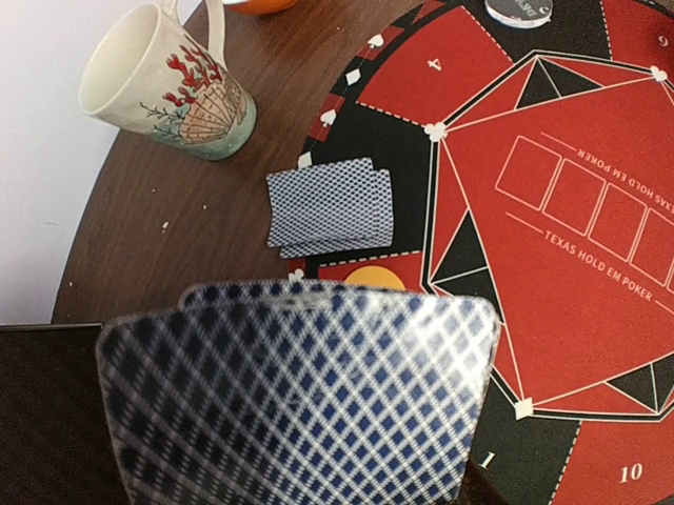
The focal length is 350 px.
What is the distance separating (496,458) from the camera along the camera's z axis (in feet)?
0.68

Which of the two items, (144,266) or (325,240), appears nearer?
(325,240)

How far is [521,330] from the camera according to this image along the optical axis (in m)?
0.21

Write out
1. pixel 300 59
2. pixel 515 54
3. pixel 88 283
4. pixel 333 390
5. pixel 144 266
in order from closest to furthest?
pixel 333 390, pixel 515 54, pixel 300 59, pixel 144 266, pixel 88 283

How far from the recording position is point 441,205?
0.779 feet

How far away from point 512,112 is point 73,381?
46.8cm

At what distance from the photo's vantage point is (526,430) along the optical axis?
0.20 metres

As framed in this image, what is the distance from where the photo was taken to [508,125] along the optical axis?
8.88 inches

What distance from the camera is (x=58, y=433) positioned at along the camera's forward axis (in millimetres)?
250

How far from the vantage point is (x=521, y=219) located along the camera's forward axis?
8.61 inches

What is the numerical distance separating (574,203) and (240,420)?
9.55 inches

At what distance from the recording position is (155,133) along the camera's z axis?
0.23 metres

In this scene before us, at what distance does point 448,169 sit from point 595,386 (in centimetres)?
18.5

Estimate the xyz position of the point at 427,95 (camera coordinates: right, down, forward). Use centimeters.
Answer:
(6.1, -12.9, 24.7)

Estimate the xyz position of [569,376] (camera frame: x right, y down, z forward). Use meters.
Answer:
(0.150, 0.077, 0.199)

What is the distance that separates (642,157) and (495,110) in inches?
4.73

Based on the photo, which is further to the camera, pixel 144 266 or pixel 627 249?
pixel 144 266

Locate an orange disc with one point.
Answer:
(374, 278)
